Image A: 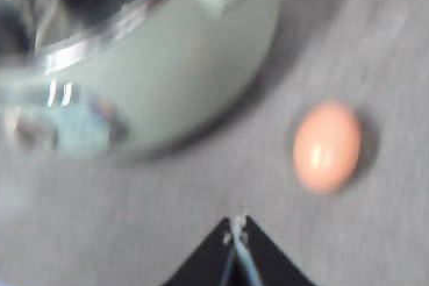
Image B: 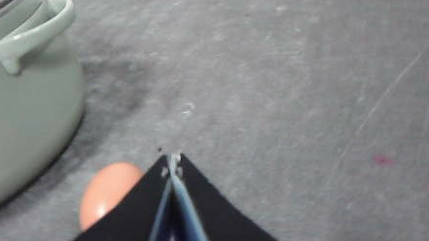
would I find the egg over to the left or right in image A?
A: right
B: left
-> A: right
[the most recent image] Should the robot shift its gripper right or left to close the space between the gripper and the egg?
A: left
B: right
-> A: left
